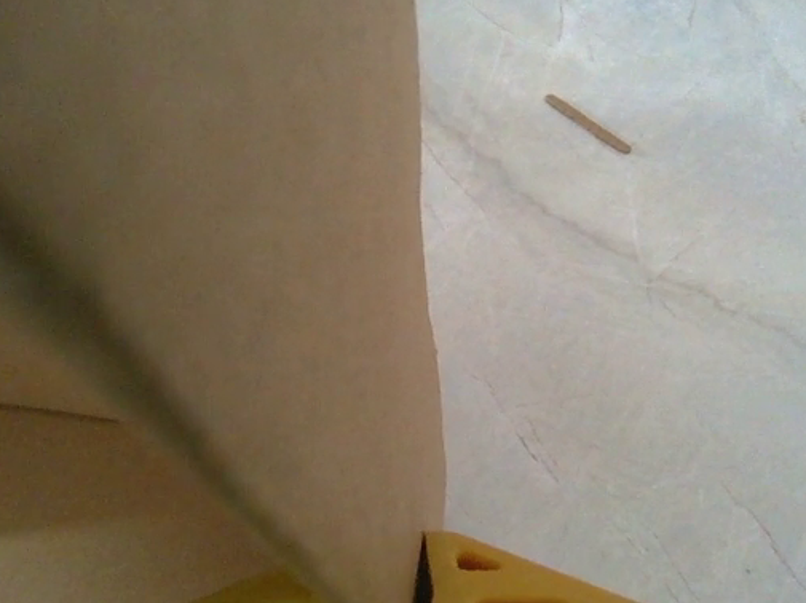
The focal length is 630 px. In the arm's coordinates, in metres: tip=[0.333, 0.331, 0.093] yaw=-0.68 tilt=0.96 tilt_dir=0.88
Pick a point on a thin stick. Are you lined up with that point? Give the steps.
Thin stick: at (588, 125)
Going straight down, the gripper lands at: (403, 570)
Error right in the image ~ 0.073 m
Error up in the image ~ 0.167 m
Image right, in the arm's axes = (cos(yaw), sin(yaw)) = (cos(-0.68), sin(-0.68)) = (0.778, -0.629)
Image up, in the arm's axes = (-sin(yaw), cos(yaw)) = (0.629, 0.778)
Move = error right * image right + error up * image up = 0.073 * (0.778, -0.629) + 0.167 * (0.629, 0.778) = (0.162, 0.084) m
New position = tip + move = (0.333, 0.331) + (0.162, 0.084) = (0.495, 0.415) m
Distance to move = sqrt(0.162**2 + 0.084**2) = 0.182 m
Lined up (within 0.02 m)? 0.182 >= 0.02, so no
